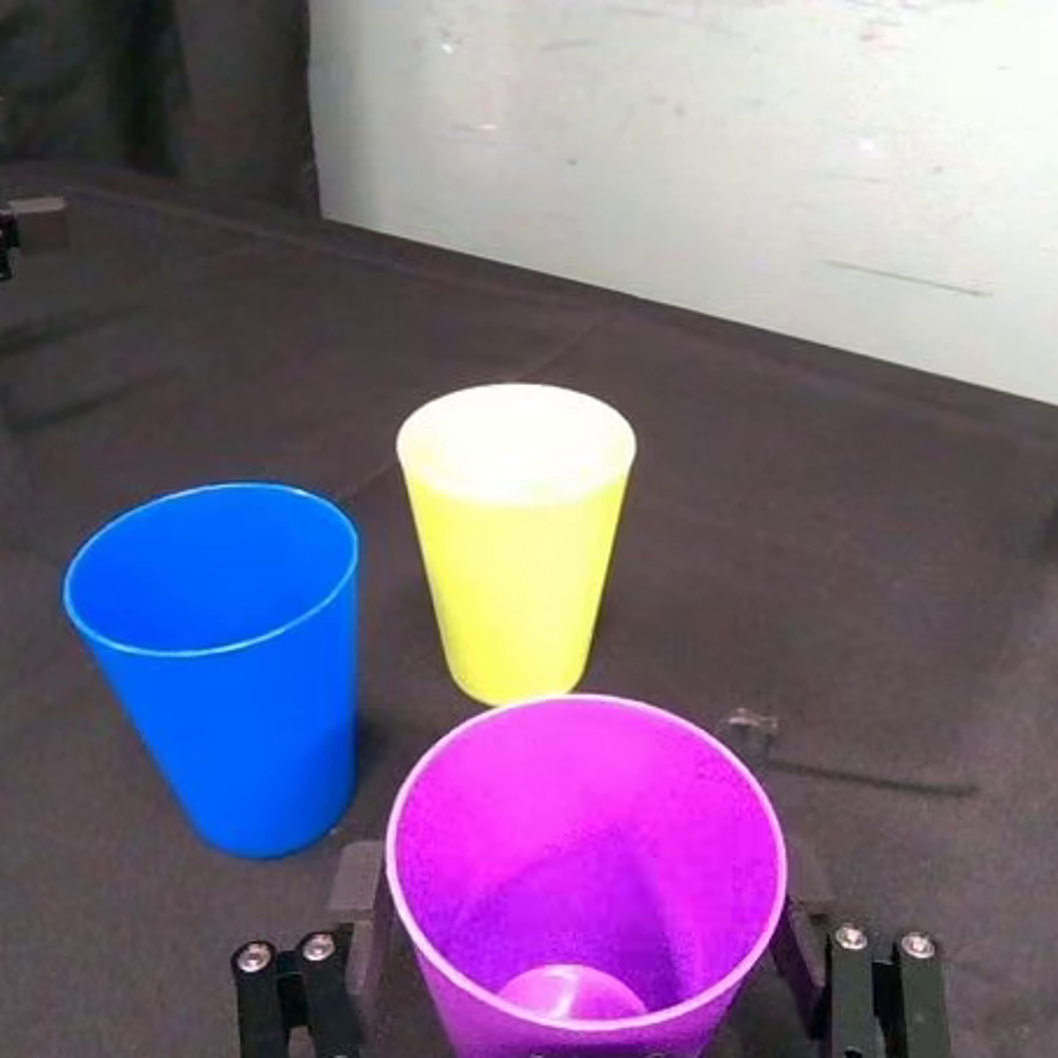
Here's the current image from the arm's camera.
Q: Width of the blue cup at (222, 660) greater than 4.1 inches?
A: No.
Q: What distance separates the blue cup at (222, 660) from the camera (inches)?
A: Depth: 7.2 inches.
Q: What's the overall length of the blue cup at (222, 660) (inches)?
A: Around 3.6 inches long.
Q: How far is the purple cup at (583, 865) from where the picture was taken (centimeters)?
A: That's 18.4 centimeters.
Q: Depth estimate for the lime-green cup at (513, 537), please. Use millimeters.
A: About 228 millimeters.
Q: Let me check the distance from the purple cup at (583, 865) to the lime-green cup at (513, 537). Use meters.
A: approx 0.082 meters
